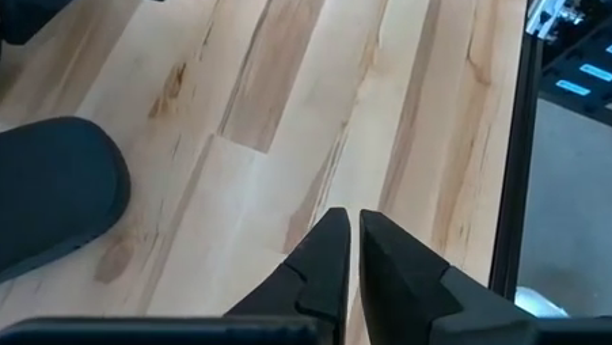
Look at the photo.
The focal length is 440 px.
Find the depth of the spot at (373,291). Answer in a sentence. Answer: The depth of the spot at (373,291) is 3.5 in.
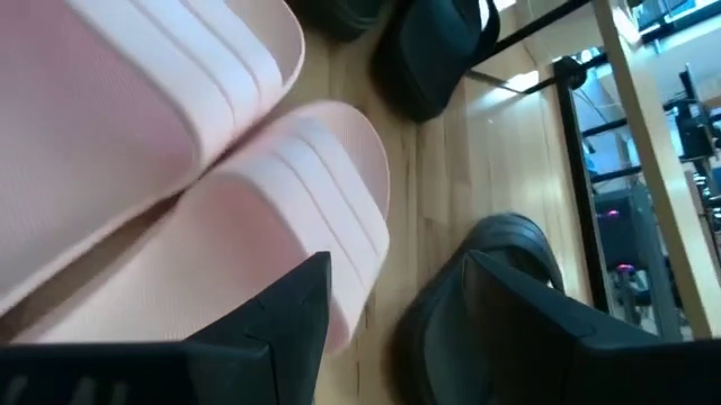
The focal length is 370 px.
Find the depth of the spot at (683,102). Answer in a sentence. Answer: The depth of the spot at (683,102) is 111.8 in.
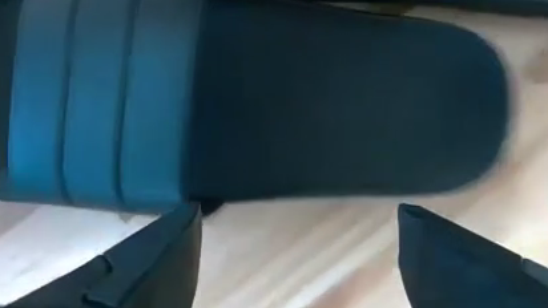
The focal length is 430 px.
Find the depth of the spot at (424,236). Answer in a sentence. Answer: The depth of the spot at (424,236) is 3.5 in.
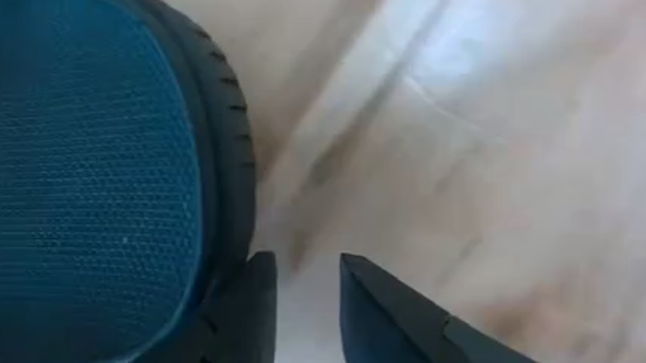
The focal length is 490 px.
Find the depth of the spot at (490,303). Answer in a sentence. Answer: The depth of the spot at (490,303) is 4.4 in.
